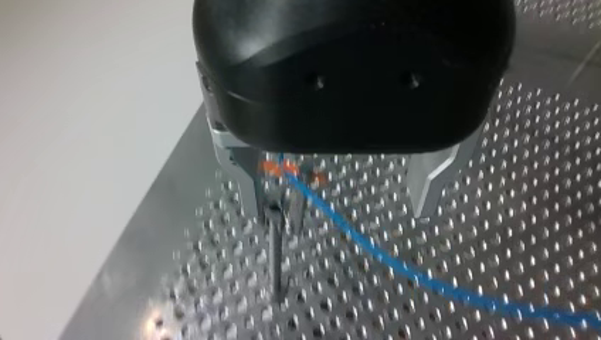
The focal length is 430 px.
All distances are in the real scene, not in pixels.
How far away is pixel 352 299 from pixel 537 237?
0.567 ft

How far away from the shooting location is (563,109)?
451 mm

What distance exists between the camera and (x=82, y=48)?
46.5cm

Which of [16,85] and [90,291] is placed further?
[16,85]

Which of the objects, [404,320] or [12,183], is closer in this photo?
[404,320]

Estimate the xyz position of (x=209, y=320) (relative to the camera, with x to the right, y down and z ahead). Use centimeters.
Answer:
(-7.1, 10.2, 31.9)

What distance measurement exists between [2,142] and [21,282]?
0.475 ft

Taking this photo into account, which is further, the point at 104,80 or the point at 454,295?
the point at 104,80

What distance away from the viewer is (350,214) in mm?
373

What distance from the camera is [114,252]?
0.343 meters

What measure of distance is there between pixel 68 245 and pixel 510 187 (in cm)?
38.3

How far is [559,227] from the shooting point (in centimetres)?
37.8

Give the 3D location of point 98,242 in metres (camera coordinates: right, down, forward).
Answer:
(-0.167, 0.048, 0.349)

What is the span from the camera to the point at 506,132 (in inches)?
16.92

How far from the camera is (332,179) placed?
38.9cm

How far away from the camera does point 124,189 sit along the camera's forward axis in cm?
37.7

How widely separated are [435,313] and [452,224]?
0.081 m
